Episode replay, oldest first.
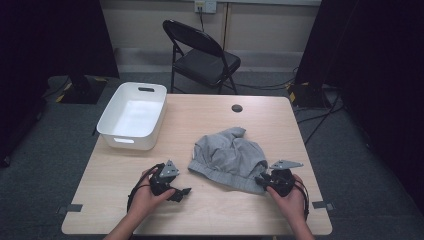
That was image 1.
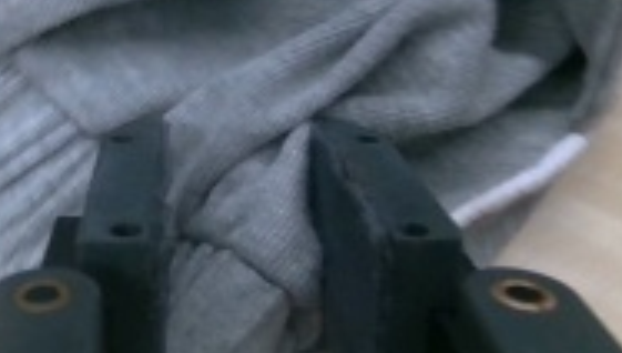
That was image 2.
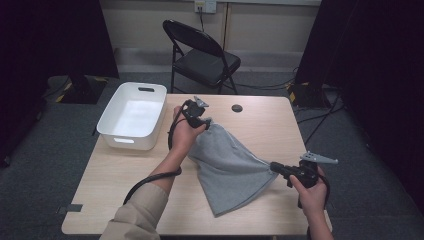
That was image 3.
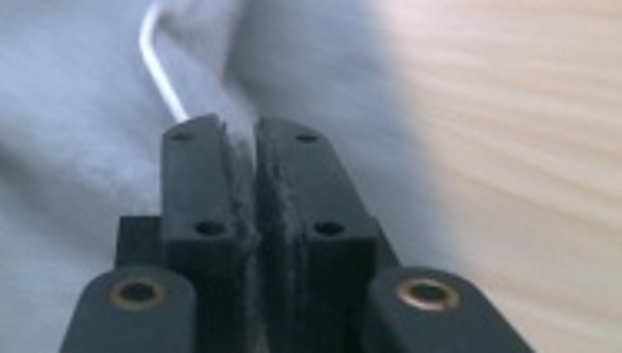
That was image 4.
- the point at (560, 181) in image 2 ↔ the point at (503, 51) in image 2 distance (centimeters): 2.1
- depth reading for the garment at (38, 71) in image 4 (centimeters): 22.8
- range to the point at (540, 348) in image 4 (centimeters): 17.5
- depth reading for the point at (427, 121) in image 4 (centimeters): 22.3
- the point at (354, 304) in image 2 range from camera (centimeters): 8.3
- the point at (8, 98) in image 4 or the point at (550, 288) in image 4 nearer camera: point at (550, 288) in image 4
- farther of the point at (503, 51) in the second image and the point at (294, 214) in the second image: point at (503, 51) in the second image
